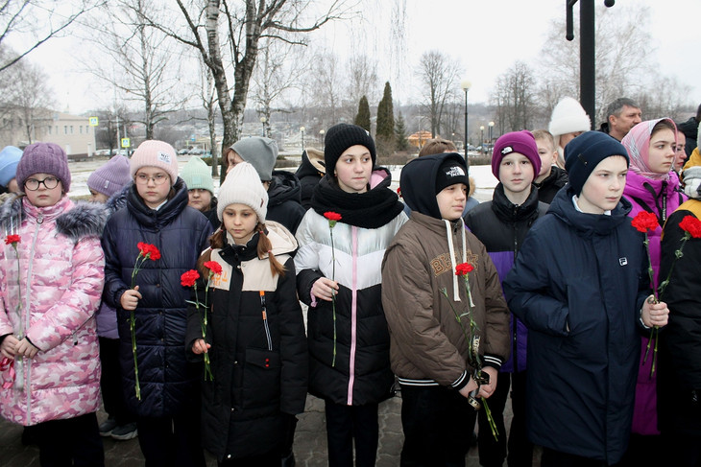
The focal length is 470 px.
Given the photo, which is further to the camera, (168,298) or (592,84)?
(592,84)

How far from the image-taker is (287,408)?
2.54 meters

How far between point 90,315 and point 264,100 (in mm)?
28533

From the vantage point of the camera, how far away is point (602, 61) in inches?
1347

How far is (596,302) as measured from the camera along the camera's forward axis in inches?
90.4

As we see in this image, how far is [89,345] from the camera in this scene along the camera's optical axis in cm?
287

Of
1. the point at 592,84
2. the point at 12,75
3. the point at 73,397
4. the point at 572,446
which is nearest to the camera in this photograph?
the point at 572,446

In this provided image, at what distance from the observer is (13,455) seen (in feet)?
11.0

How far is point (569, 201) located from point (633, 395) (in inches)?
40.4

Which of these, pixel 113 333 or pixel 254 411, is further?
pixel 113 333

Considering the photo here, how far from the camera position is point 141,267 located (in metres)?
2.75

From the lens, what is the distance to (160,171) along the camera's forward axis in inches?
116

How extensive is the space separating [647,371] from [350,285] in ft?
5.49

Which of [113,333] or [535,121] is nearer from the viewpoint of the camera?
[113,333]

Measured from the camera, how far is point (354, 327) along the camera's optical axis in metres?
2.59

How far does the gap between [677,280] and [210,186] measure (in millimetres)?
3367

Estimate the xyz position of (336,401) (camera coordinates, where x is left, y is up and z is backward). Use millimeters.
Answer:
(76, -913, -2570)

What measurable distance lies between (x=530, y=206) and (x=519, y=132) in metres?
0.48

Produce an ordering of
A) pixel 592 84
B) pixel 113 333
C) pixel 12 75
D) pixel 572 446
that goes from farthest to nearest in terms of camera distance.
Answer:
pixel 12 75, pixel 592 84, pixel 113 333, pixel 572 446

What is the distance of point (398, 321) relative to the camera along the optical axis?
2393 millimetres

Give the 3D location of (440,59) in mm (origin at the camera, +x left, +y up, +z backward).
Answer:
(-11288, 21853, -59500)

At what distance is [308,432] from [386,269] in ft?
6.07

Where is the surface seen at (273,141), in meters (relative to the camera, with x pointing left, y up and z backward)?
(0.64, 0.77, -3.95)
